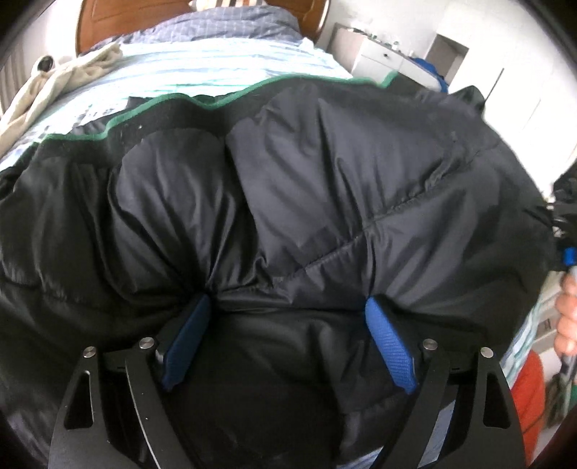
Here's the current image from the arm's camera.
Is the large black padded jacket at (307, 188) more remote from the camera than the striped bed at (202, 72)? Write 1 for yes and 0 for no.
0

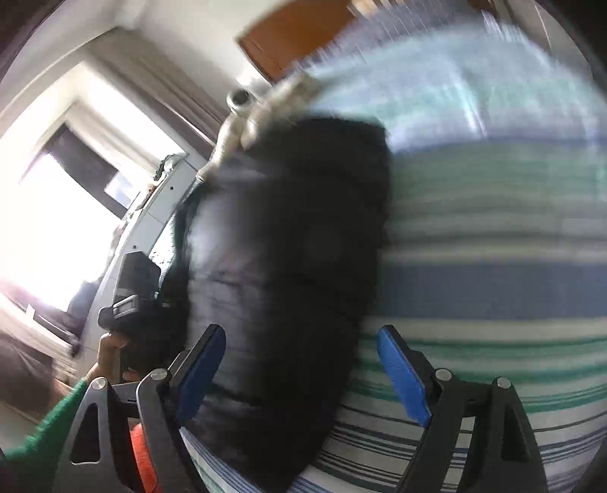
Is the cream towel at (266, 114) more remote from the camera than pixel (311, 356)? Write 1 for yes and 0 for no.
1

